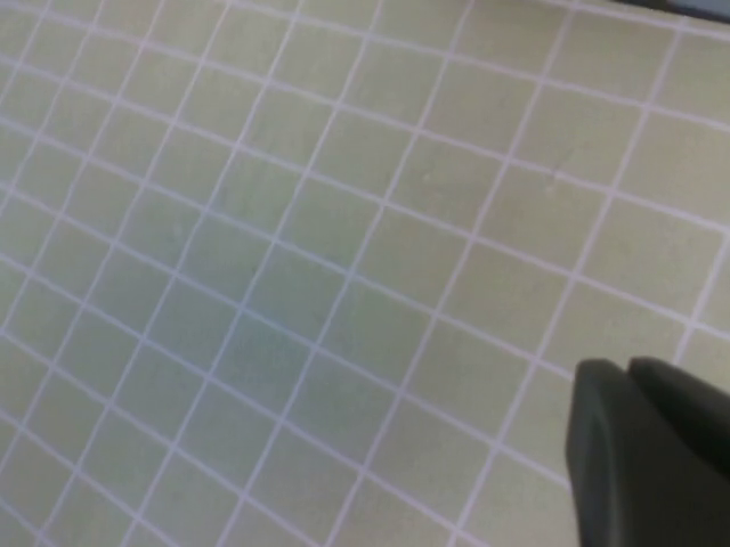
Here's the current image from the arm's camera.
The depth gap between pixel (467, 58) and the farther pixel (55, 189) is 0.088 meters.
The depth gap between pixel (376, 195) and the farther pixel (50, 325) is 0.063 meters.
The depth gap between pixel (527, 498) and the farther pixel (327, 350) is 0.048 meters.
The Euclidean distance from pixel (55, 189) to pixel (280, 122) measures 0.157 meters.
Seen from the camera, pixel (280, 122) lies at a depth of 0.379 meters.
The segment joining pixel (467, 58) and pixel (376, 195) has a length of 0.081 meters.
